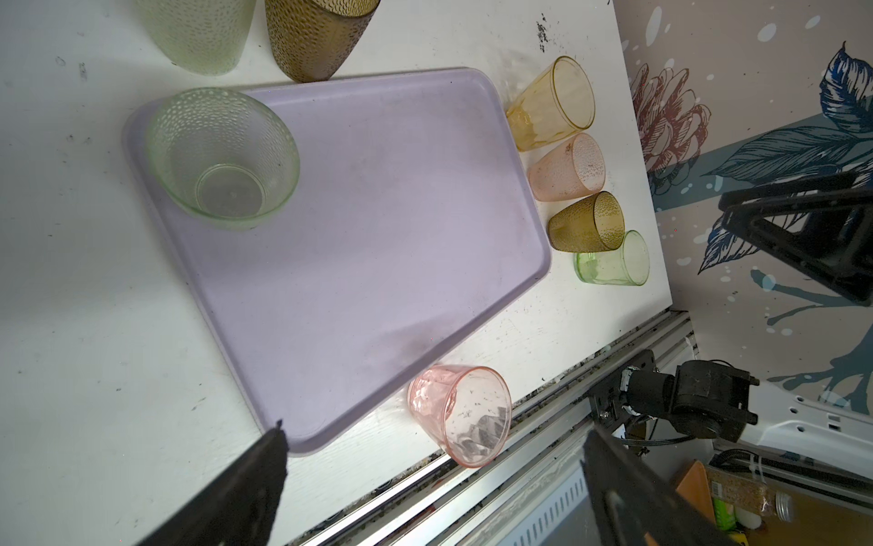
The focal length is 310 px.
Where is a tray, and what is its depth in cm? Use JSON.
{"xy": [404, 243], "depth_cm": 31.9}
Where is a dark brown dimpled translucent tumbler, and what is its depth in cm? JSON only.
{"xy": [316, 29], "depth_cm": 21.5}
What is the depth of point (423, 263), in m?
0.33
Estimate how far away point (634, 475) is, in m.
0.07
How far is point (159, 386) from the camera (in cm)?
20.9
